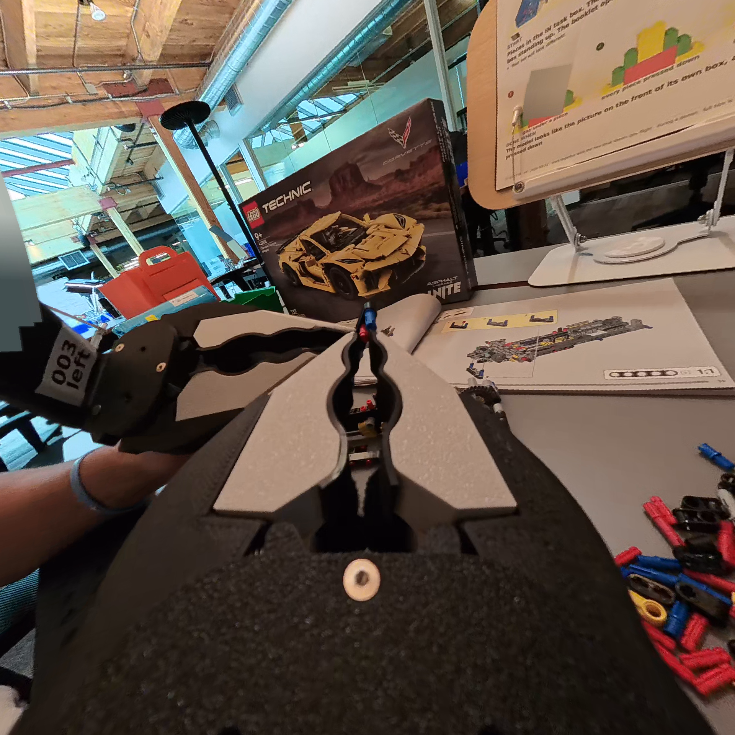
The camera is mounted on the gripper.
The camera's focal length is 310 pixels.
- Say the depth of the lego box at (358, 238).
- The lego box at (358, 238) sits about 50.6 cm away.
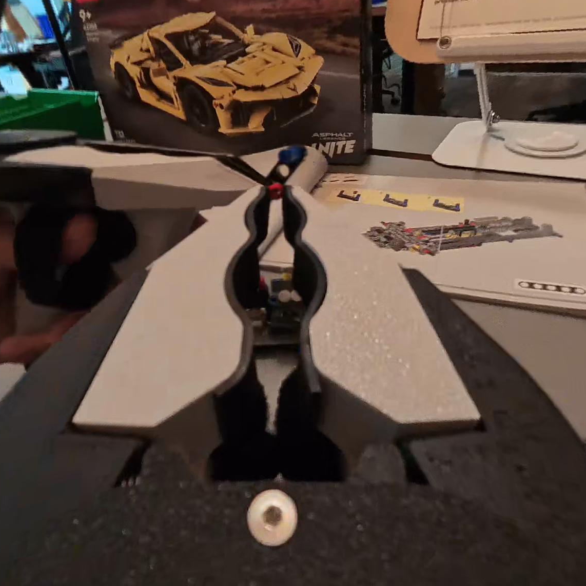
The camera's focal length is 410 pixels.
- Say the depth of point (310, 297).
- Point (310, 297) sits about 10.6 cm away.
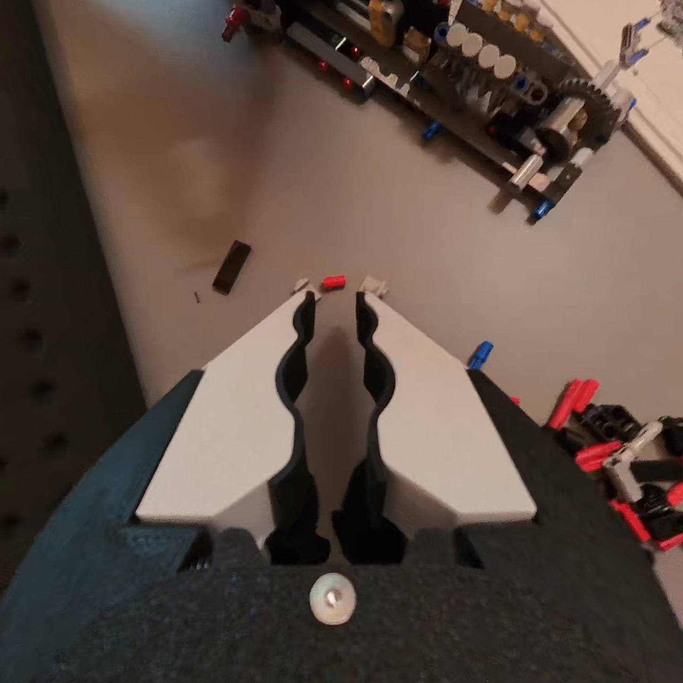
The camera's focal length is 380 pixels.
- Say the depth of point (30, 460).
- Point (30, 460) sits about 14.5 cm away.
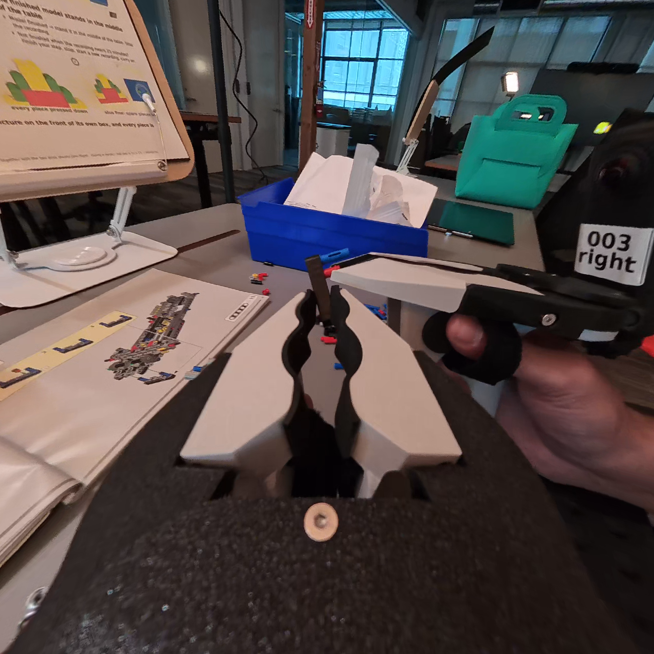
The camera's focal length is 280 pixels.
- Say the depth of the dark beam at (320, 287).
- The dark beam at (320, 287) sits about 14.7 cm away.
